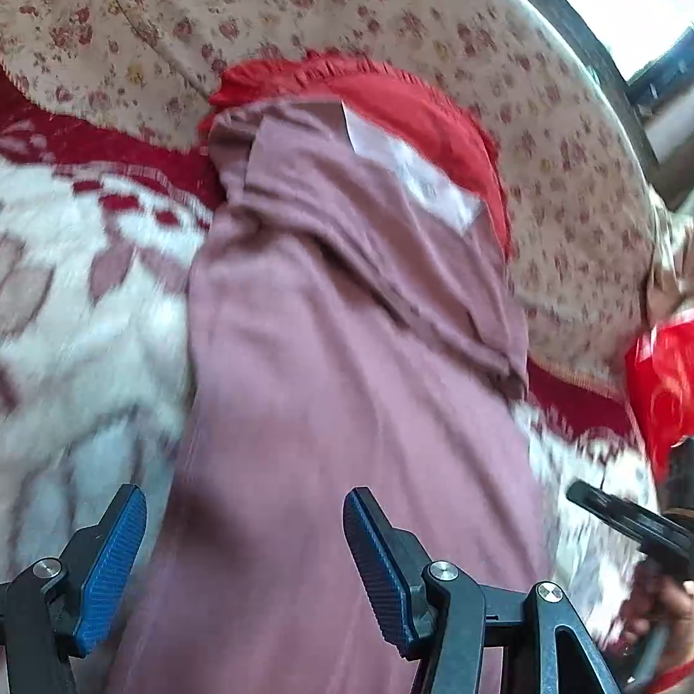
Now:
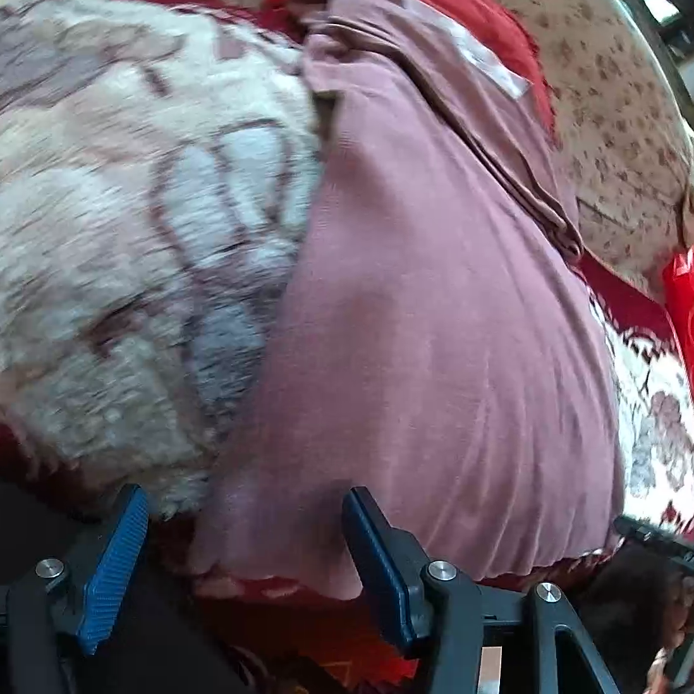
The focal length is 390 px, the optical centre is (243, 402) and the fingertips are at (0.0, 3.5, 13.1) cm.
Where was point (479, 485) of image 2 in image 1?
out of view
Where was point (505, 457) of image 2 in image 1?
[373, 680]
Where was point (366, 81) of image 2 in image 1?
[257, 306]
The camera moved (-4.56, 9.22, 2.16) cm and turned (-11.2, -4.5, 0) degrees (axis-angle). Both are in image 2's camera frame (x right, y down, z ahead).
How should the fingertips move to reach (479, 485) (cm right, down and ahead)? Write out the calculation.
Same point in image 1: out of view, so can't triangulate
Estimated depth: about 15.0 cm
Right of the camera: about 10.6 cm
Down from the camera: about 3.8 cm
From the fingertips = (right, down, depth) - fingertips = (10.6, 3.8, 15.0) - (0.0, 3.5, 13.1) = (10.6, 0.3, 1.9) cm
Between the fingers? no
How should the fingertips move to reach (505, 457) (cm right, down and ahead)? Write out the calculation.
Same point in image 1: (373, 680)
Lens distortion: too large to triangulate
Estimated depth: about 15.6 cm
Right of the camera: about 12.7 cm
Down from the camera: about 2.7 cm
From the fingertips = (right, down, depth) - fingertips = (12.7, 2.7, 15.6) - (0.0, 3.5, 13.1) = (12.7, -0.8, 2.5) cm
Between the fingers? no
